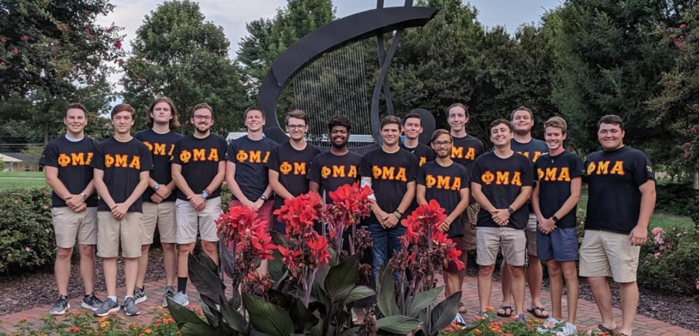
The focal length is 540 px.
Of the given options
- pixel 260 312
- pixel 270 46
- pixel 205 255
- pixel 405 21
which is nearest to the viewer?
pixel 260 312

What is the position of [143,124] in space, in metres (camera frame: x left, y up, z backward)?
(10.91, 2.32, -28.69)

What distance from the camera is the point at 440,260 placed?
253cm

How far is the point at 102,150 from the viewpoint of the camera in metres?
4.74

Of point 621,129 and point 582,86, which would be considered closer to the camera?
point 621,129

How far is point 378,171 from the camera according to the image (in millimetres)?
4645

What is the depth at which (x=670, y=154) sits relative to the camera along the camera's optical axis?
47.1 feet

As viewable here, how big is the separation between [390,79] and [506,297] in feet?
58.0

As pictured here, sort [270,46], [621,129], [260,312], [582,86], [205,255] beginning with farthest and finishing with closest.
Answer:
1. [270,46]
2. [582,86]
3. [621,129]
4. [205,255]
5. [260,312]

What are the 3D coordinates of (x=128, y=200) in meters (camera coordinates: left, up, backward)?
(1.93, -0.28, -4.72)

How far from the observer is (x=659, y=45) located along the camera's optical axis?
41.4 feet

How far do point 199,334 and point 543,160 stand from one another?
3.22 m

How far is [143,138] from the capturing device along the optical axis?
5.14 m

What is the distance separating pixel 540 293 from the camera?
18.7ft

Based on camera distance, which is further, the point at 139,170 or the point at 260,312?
the point at 139,170

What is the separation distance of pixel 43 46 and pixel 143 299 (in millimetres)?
3346

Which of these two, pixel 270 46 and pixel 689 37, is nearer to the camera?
pixel 689 37

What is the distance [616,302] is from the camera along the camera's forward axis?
18.0ft

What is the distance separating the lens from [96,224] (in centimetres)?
486

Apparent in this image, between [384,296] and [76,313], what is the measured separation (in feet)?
10.5

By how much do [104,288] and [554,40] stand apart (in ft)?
68.4

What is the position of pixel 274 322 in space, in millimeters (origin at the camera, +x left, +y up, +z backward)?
(323, -663, -2320)

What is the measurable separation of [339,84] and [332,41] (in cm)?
177
